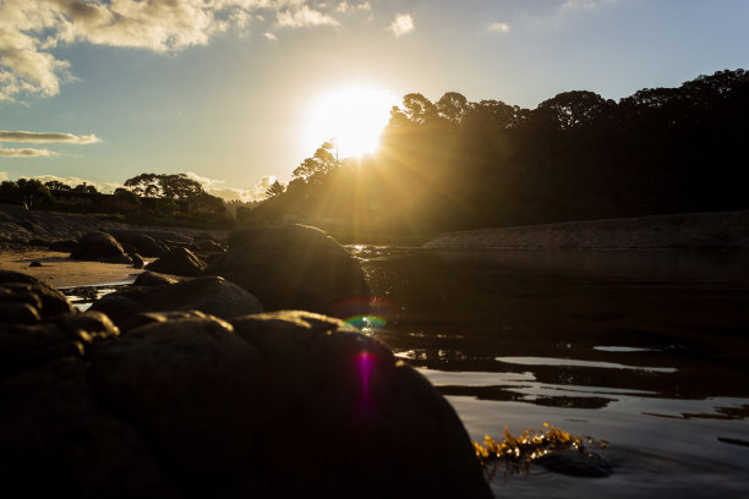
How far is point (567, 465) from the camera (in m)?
2.356
